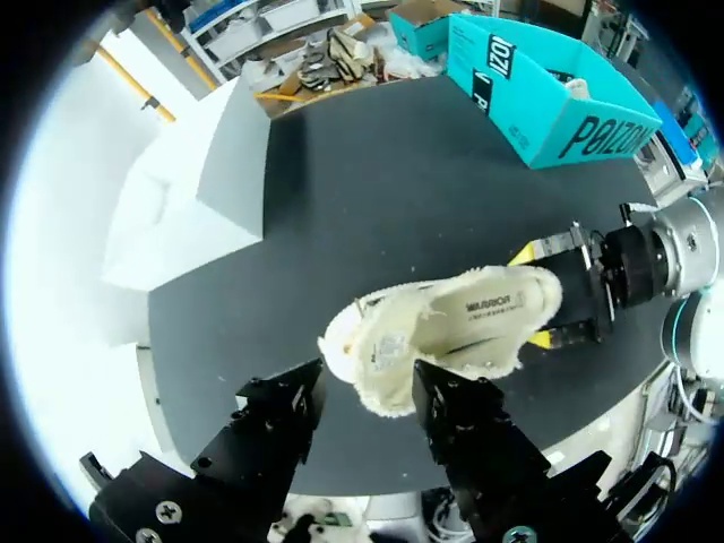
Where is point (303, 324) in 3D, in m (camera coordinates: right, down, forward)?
(-0.083, 0.058, 0.293)

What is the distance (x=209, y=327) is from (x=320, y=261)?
0.222 meters

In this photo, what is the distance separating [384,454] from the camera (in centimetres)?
24.1

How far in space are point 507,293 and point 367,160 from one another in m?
0.264

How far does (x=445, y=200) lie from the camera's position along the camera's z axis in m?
0.291

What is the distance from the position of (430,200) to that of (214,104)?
38.2 cm

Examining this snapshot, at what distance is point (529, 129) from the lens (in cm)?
22.4

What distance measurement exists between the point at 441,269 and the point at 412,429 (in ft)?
0.645

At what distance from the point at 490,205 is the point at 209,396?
52.0 cm

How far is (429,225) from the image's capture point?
0.946 feet

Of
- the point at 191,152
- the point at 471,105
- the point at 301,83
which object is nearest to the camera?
the point at 191,152

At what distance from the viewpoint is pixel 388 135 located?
329mm

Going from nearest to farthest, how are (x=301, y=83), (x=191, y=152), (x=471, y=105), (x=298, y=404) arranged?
(x=298, y=404), (x=191, y=152), (x=471, y=105), (x=301, y=83)

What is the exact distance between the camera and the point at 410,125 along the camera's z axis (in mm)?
327

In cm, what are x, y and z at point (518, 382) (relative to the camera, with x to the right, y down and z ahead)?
(18.1, 12.7, 22.9)

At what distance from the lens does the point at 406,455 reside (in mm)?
236

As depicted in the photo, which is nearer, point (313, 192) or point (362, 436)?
point (362, 436)

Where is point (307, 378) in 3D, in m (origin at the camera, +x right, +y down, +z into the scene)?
(-0.025, 0.041, 0.090)

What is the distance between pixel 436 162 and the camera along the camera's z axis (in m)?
0.304

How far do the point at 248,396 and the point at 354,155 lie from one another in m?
0.349

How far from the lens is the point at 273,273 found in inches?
12.43

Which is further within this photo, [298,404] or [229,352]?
[229,352]

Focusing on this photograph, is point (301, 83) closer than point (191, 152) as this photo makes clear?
No
